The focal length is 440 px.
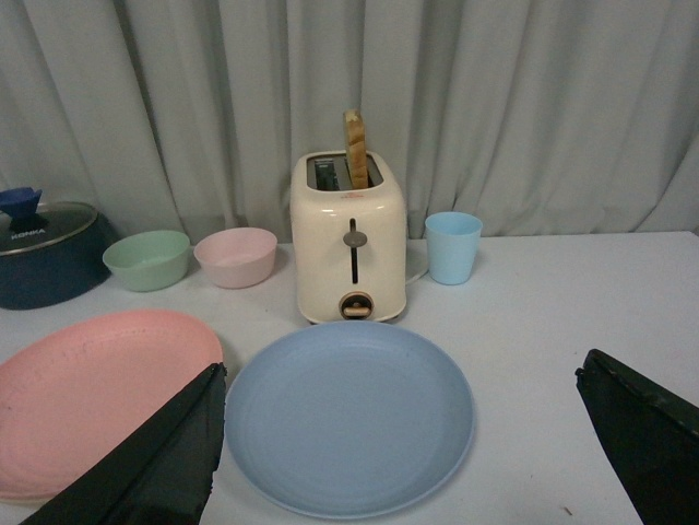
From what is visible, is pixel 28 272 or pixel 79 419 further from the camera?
pixel 28 272

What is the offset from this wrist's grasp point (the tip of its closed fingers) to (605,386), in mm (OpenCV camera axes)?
(45, 2, -12)

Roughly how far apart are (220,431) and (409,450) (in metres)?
0.312

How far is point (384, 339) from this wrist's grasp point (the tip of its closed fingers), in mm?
386

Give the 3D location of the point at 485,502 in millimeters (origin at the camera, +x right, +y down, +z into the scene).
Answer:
(106, 183, 337)

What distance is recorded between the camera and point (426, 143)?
0.631 meters

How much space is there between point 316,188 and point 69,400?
0.333 m

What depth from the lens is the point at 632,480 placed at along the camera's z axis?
0.274ft

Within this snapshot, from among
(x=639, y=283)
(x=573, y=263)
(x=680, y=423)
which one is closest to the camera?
(x=680, y=423)

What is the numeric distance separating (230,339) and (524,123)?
49.4 centimetres

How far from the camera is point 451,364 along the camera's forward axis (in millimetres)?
433

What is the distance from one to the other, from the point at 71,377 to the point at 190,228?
0.306 m

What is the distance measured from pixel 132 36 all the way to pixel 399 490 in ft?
2.003

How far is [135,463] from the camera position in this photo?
0.071 metres

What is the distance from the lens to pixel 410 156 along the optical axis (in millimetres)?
634

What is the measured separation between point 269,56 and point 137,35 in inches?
6.69

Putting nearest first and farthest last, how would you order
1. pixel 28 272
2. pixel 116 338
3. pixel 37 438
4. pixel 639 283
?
pixel 37 438, pixel 116 338, pixel 28 272, pixel 639 283

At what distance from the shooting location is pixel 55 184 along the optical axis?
2.125 ft

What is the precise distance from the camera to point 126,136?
0.602 m

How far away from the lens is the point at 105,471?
0.230 ft

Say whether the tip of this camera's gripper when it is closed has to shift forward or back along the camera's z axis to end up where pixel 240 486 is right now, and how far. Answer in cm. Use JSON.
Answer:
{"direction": "forward", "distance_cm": 25.2}

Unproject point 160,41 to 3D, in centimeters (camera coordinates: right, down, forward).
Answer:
(-24.2, -28.9, 54.9)

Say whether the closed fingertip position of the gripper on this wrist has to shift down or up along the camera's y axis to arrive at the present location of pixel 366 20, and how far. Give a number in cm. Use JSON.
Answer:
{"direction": "up", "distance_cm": 32.2}

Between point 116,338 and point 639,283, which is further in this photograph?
point 639,283

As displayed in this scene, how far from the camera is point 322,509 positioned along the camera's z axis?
1.073 feet

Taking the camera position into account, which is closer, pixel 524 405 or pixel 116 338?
pixel 524 405

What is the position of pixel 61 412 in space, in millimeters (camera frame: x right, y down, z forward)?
(-278, 140, 416)
